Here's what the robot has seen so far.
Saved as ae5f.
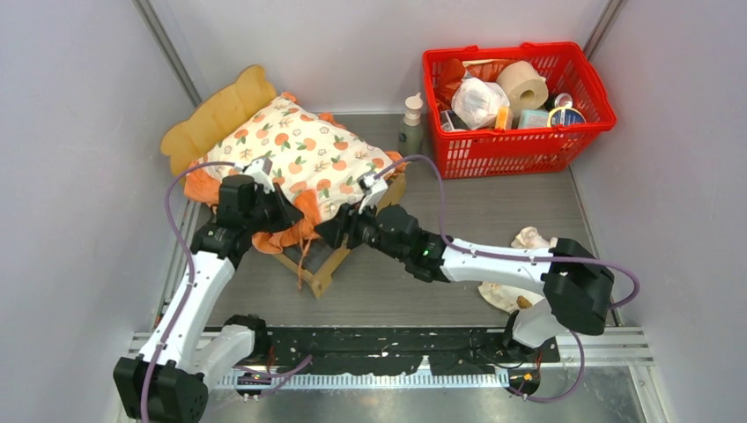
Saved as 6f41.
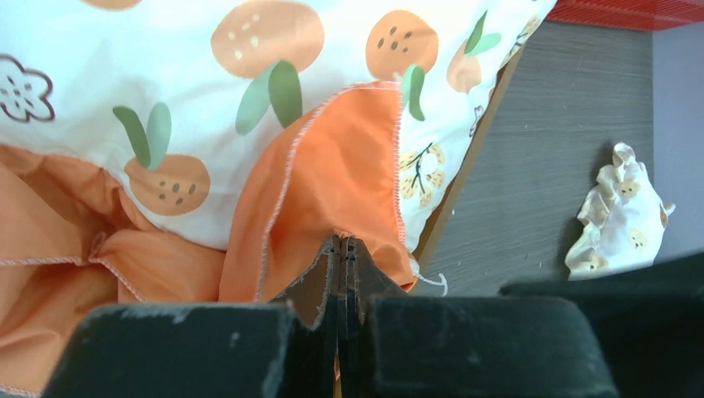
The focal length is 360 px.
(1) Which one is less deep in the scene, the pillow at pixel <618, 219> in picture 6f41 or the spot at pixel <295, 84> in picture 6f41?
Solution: The spot at pixel <295, 84> in picture 6f41.
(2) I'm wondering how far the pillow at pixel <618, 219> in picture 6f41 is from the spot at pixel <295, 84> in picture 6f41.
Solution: About 56.5 centimeters.
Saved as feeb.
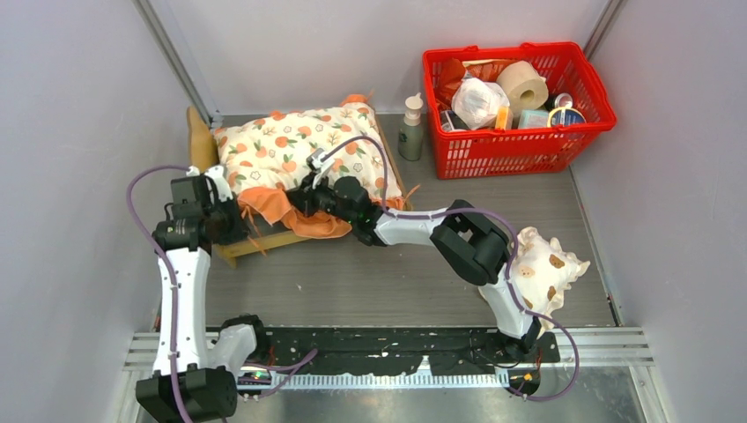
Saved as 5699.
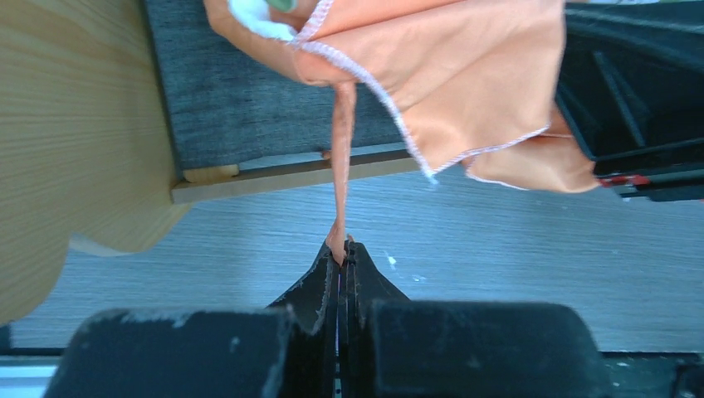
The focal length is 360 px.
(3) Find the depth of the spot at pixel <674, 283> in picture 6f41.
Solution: About 15.2 centimeters.
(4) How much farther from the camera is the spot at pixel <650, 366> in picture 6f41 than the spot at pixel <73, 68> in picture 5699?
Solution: 5.0 centimeters.
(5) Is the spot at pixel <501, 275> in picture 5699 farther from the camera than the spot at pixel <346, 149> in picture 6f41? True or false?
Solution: True.
